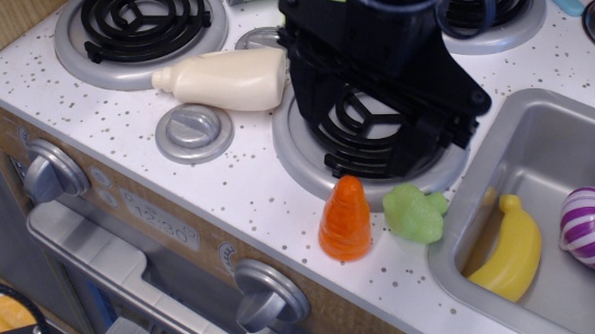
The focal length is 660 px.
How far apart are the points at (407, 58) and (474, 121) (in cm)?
4.2
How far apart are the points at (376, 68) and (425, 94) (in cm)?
2.2
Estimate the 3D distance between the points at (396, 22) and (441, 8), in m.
0.04
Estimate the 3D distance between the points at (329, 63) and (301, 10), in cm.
2.8
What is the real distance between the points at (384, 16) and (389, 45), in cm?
2.4
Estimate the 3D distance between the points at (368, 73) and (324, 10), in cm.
3.8
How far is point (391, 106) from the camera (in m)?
0.29
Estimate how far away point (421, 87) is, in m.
0.27
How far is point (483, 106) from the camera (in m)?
0.26
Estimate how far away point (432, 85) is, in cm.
26.9
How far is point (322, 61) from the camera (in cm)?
30.4
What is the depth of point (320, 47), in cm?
30.2
